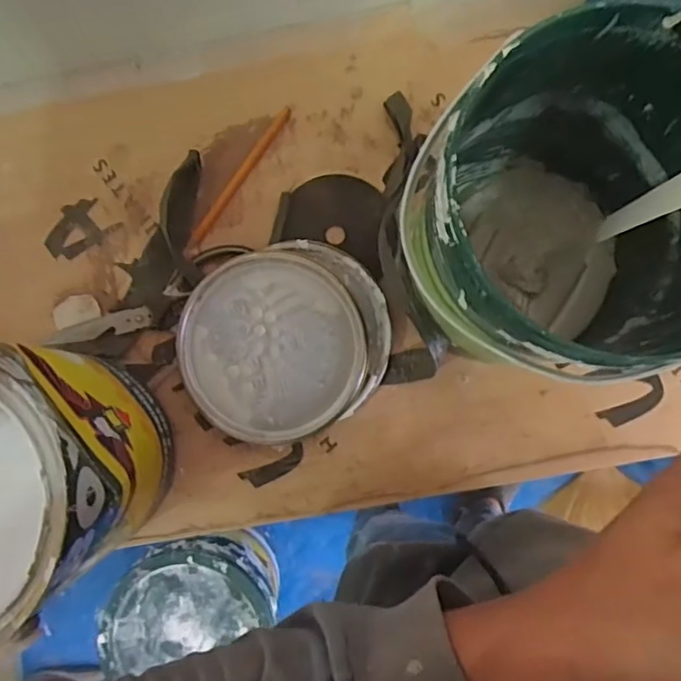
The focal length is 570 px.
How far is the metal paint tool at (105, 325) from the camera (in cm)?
48.4
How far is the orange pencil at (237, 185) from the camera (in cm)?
48.6
